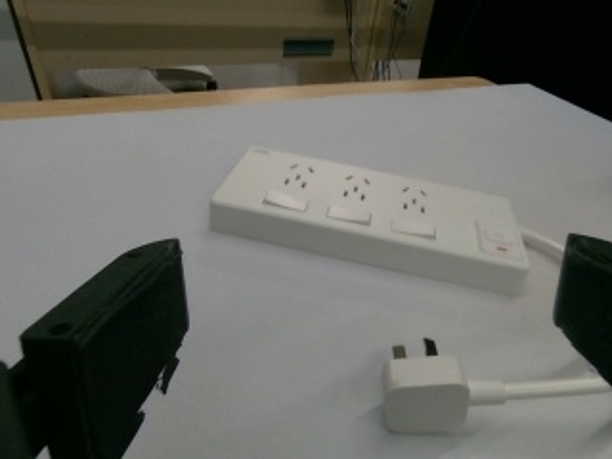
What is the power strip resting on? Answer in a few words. A table with a pale surface
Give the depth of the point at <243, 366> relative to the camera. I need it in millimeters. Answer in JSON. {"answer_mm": 207}
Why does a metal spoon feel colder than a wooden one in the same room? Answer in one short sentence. Metal conducts heat away from your hand faster than wood does.
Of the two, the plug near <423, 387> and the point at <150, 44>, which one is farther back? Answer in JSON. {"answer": "point at <150, 44>"}
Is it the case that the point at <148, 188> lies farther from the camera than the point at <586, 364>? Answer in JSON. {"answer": true}
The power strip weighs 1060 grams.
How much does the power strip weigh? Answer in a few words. 1060 grams
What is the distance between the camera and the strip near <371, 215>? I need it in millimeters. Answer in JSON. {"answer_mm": 282}
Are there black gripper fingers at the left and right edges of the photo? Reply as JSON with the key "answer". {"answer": "yes"}
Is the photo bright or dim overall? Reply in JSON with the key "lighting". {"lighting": "dim"}
